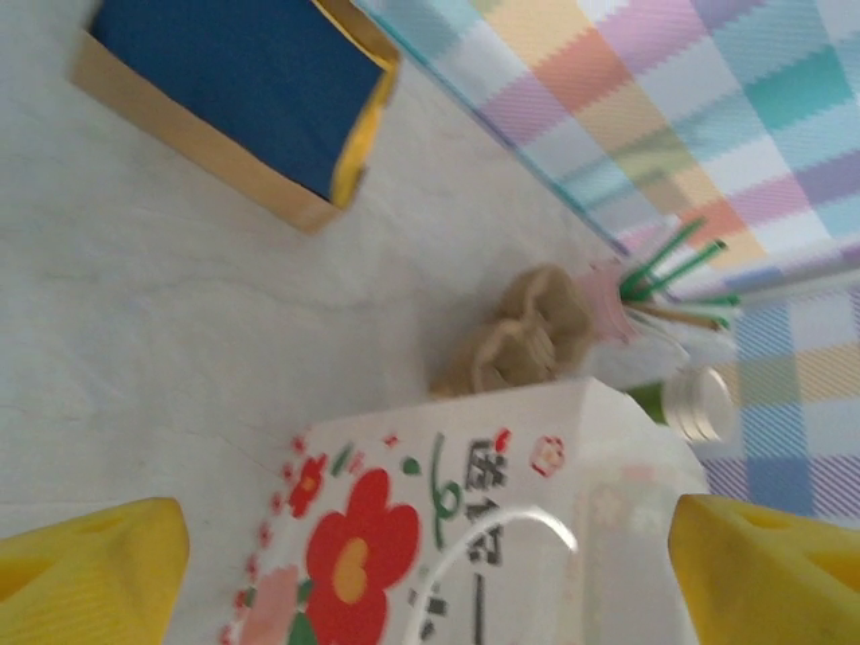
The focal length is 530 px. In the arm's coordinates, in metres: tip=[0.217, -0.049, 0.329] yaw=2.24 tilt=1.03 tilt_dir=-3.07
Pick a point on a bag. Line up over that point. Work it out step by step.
Bag: at (374, 511)
Going straight down, the gripper lands at: (63, 514)
Error right in the image ≈ 0.115 m
Error up in the image ≈ 0.001 m
Image right, in the arm's axes = (cos(yaw), sin(yaw)) = (cos(2.24), sin(2.24)) = (-0.620, 0.784)
Image up, in the arm's axes = (-sin(yaw), cos(yaw)) = (-0.784, -0.620)
Move = error right × image right + error up × image up = 0.115 × (-0.620, 0.784) + 0.001 × (-0.784, -0.620) = (-0.072, 0.090) m
Target = tip + move = (0.217, -0.049) + (-0.072, 0.090) = (0.145, 0.041) m
Length of the move = √((-0.072)² + 0.090²) = 0.115 m
Lined up to begin with (within 0.02 m)? 0.115 ≥ 0.02, so no
